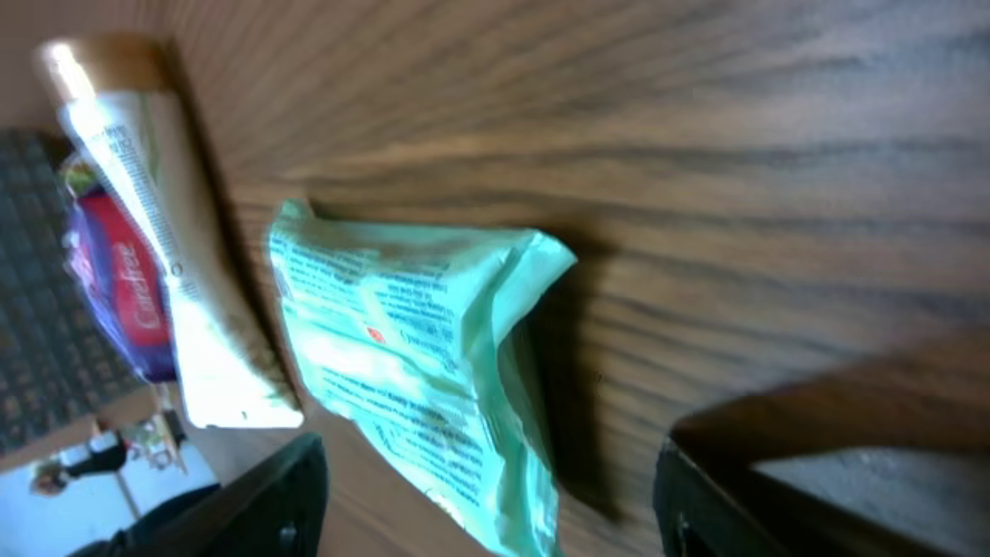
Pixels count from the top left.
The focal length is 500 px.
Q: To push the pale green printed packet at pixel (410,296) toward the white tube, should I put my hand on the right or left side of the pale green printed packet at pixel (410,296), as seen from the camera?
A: right
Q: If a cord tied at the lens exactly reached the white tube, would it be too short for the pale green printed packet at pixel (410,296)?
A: no
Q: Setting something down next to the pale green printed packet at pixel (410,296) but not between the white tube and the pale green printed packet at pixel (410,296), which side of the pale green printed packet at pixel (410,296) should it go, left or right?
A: right
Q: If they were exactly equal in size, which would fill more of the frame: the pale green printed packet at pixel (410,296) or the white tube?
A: the pale green printed packet
